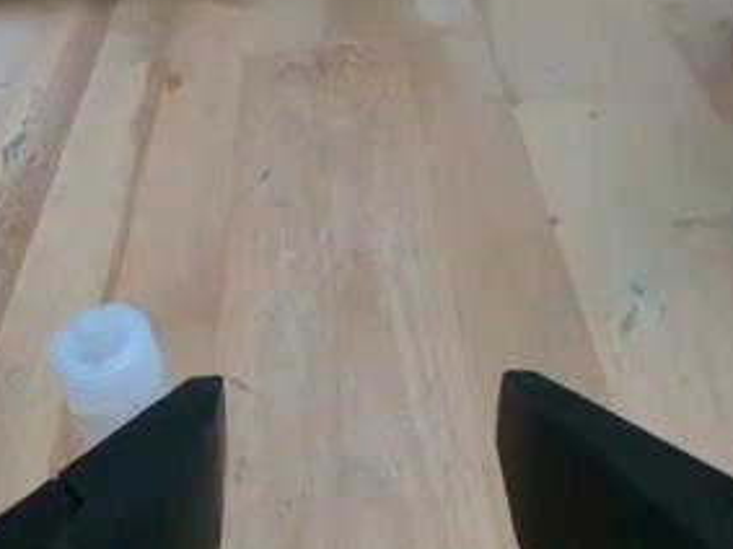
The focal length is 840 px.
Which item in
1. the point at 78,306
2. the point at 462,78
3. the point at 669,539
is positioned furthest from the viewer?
the point at 462,78

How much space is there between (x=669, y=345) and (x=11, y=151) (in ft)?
1.10

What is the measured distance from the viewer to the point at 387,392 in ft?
1.00

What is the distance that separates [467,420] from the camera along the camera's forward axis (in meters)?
0.29

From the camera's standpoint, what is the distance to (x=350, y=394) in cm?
30.3

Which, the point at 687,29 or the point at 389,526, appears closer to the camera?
the point at 389,526

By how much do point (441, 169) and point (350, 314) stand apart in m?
0.10

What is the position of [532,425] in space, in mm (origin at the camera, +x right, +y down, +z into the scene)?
(18, 17, 96)

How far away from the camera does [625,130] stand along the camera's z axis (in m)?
0.41

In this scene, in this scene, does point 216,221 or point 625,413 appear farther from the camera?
point 216,221

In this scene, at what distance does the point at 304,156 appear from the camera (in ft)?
1.36

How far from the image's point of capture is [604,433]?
0.289 feet

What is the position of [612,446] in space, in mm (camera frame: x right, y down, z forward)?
(24, 17, 85)

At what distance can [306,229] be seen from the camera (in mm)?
373

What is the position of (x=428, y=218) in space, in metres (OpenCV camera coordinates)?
(0.026, -0.025, 0.374)

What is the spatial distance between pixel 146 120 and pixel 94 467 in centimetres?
39.8

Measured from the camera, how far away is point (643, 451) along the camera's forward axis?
0.275ft

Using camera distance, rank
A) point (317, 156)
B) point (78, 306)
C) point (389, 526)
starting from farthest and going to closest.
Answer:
point (317, 156) → point (78, 306) → point (389, 526)

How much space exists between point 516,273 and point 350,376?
84 millimetres

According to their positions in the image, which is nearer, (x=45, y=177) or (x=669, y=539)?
(x=669, y=539)

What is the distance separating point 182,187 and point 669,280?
0.22 metres

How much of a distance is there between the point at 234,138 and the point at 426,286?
0.482 ft

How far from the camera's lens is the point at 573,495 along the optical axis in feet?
0.28
